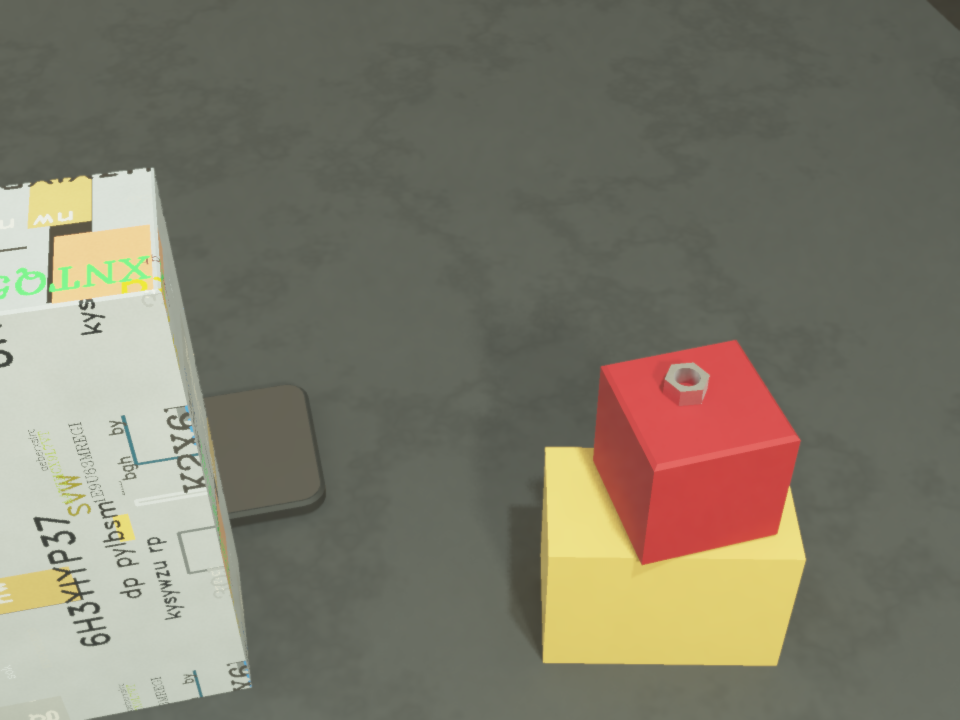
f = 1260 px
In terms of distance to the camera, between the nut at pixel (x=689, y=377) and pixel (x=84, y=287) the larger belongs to the nut at pixel (x=689, y=377).
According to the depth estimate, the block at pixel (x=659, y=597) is 43.8 centimetres from the camera.
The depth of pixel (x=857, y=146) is 71.8 centimetres.
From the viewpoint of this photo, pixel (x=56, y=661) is 42.3 centimetres away.
